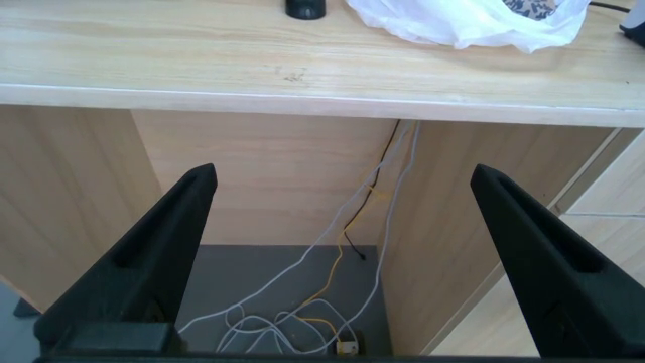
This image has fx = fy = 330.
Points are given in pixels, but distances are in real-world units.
What's the spatial distance between the spot at pixel (238, 90) and the spot at pixel (515, 237)?
Answer:
240 millimeters.
Where along the depth axis is the spot at pixel (515, 237), counting from the camera?
Answer:
104 millimeters.
Need depth of the spot at pixel (117, 103) from the camera.
Answer:
299 millimeters.
What's the distance from my viewpoint to the spot at pixel (202, 47)?
Answer:
324 millimeters.
Find the distance between the spot at pixel (238, 90) and the camera.
Answer:
280 millimeters.
In this image, which is closer: the spot at pixel (344, 145) or the spot at pixel (448, 53)?
Answer:
The spot at pixel (448, 53).
